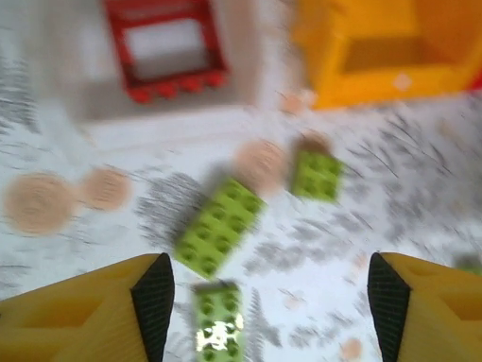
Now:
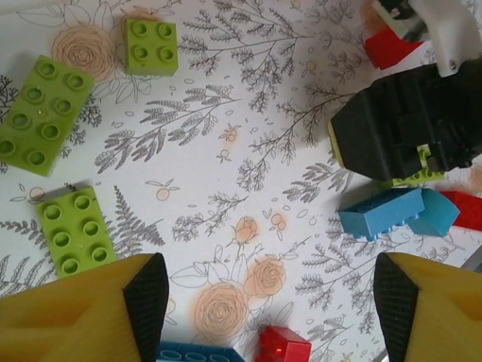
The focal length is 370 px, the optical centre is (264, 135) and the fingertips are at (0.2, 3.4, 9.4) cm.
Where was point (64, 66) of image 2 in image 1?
[245, 188]
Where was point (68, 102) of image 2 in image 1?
[241, 220]
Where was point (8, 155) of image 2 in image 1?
[189, 262]
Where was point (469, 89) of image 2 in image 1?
out of view
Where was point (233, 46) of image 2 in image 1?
[386, 177]
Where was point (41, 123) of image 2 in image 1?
[218, 235]
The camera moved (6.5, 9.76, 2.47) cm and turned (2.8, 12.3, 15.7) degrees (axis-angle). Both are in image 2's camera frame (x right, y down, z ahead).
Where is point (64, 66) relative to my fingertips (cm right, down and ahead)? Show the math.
In image 1: (245, 188)
Lens distortion: small
Without the rotation = (245, 188) rotated by (-2.8, -12.3, -15.7) degrees = (182, 223)
Parallax in y = 223 − 66 = 157 px
Pixels from centre = 223 − 135 = 88 px
Depth = (focal length × move down − pixels from centre × move ahead) / parallax = (370 × 9.76 − 88 × 2.47) / 157 = (3611.2 − 217.36) / 157 = 3393.84 / 157 = 21.6 cm
Right of the camera = (x − centre x) × depth / focal length = (64 − 264) × 21.6 / 370 = -11.7 cm
Down from the camera = (y − centre y) × depth / focal length = (66 − 135) × 21.6 / 370 = -4.0 cm
From the fingertips = (right, down, depth) − fingertips = (-11.7, -4.0, 21.6) − (0.2, 3.4, 9.4) = (-11.9, -7.4, 12.2) cm
Between the fingers? no
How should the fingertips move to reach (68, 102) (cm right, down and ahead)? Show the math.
In image 1: (241, 220)
Lens distortion: small
Without the rotation = (241, 220) rotated by (-2.8, -12.3, -15.7) degrees = (187, 256)
Parallax in y = 256 − 102 = 154 px
Pixels from centre = 256 − 135 = 121 px
Depth = (focal length × move down − pixels from centre × move ahead) / parallax = (370 × 9.76 − 121 × 2.47) / 154 = (3611.2 − 298.87) / 154 = 3312.33 / 154 = 21.5 cm
Right of the camera = (x − centre x) × depth / focal length = (68 − 264) × 21.5 / 370 = -11.4 cm
Down from the camera = (y − centre y) × depth / focal length = (102 − 135) × 21.5 / 370 = -1.9 cm
From the fingertips = (right, down, depth) − fingertips = (-11.4, -1.9, 21.5) − (0.2, 3.4, 9.4) = (-11.6, -5.3, 12.1) cm
Between the fingers? no
